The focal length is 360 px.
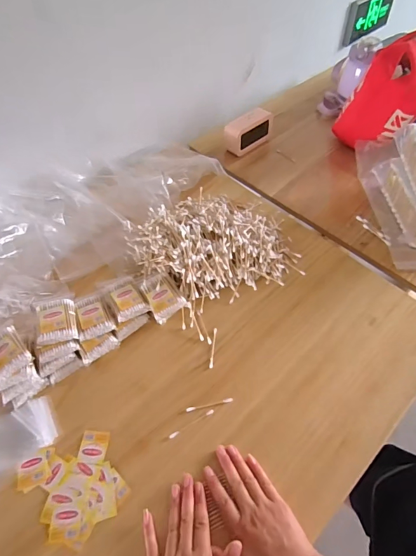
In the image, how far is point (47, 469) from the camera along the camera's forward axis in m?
0.538

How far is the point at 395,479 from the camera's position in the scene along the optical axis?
1.703 ft

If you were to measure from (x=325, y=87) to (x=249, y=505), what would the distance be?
1.182 metres

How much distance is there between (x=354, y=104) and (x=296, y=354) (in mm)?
676

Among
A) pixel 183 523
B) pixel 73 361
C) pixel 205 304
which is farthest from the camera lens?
pixel 205 304

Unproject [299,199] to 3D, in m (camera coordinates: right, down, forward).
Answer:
(0.215, -0.185, 0.844)

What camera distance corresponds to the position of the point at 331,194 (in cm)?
84.3

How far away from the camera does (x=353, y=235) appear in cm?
77.6

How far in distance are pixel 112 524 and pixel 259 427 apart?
0.232m

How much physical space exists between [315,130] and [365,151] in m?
0.162

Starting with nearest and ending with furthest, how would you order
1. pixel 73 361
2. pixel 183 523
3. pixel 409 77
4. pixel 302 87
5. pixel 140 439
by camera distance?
pixel 183 523
pixel 140 439
pixel 73 361
pixel 409 77
pixel 302 87

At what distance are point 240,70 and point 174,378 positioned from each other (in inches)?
37.58

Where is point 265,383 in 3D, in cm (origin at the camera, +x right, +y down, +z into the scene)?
(9.2, 16.8, 58.5)

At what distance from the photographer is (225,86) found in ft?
3.552

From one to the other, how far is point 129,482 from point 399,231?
70.2 cm

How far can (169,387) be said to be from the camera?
59.2 centimetres

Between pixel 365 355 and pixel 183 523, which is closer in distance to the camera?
pixel 183 523

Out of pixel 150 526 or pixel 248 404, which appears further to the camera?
pixel 248 404

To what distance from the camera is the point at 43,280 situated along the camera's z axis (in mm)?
684

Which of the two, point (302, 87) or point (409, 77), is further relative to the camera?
point (302, 87)

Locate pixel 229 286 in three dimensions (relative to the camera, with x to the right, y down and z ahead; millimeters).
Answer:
(41, 16, 687)

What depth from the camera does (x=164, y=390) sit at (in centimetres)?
59.0

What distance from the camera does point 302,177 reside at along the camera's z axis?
893 mm
